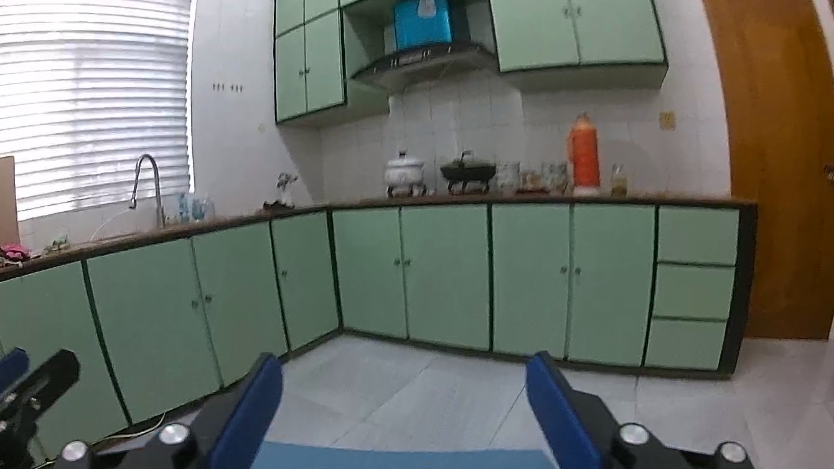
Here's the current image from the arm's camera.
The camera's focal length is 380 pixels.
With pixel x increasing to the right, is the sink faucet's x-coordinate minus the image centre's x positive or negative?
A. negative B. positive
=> A
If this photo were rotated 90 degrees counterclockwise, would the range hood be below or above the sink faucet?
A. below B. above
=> B
